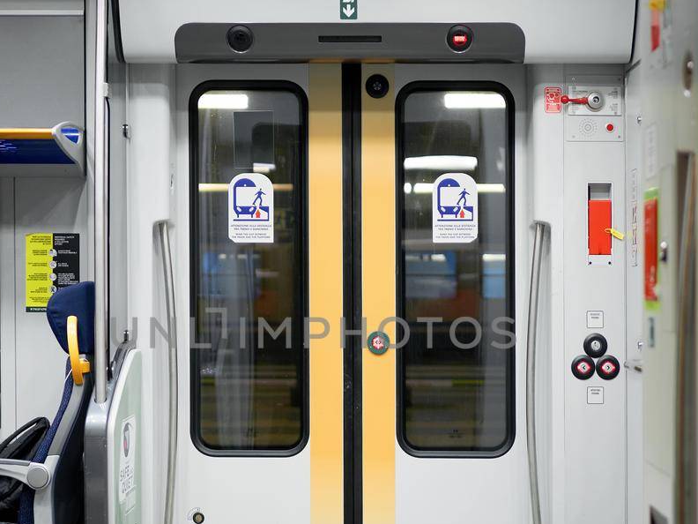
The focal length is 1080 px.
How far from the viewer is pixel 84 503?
455 centimetres

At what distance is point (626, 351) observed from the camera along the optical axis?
4920 mm

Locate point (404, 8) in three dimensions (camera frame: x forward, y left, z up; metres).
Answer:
(4.81, -0.24, 1.11)

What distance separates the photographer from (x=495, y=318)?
518cm

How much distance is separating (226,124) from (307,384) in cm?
130

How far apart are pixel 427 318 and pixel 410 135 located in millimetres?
878

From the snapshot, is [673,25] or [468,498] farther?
[468,498]

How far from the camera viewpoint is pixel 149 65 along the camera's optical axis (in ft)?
16.1

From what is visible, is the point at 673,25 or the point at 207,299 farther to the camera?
the point at 207,299

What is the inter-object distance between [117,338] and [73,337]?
0.20 meters

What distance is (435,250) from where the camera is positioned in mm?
5176

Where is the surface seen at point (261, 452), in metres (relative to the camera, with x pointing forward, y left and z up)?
(5.07, 0.42, -0.91)

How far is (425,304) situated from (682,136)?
3.31m

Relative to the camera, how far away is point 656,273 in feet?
6.78

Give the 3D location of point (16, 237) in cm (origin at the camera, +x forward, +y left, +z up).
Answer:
(506, 158, 12)

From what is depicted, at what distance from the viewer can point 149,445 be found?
4815 mm

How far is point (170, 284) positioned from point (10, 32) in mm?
1335

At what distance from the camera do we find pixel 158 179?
16.0 ft

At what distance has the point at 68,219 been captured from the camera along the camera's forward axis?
199 inches

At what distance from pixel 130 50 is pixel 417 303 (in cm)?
176
